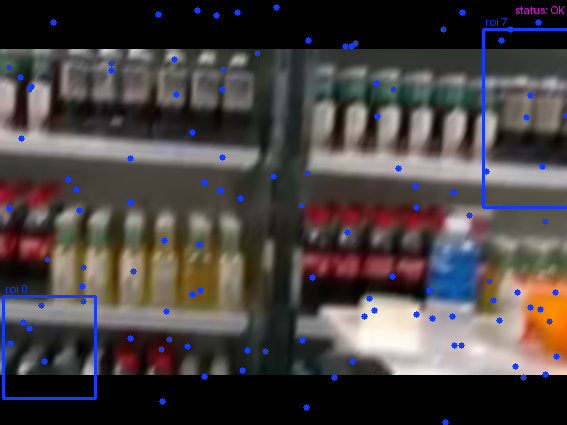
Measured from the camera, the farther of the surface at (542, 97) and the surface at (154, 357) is the surface at (542, 97).
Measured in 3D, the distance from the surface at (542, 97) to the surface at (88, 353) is 1.21 metres.
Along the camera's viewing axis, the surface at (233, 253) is 1.30 metres out.
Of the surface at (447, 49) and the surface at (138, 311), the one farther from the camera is the surface at (447, 49).
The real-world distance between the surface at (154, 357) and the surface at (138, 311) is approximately 0.12 metres.
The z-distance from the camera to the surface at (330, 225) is 1.38 metres.
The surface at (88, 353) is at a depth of 1.37 metres.
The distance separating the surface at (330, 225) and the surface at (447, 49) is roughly 0.54 metres.
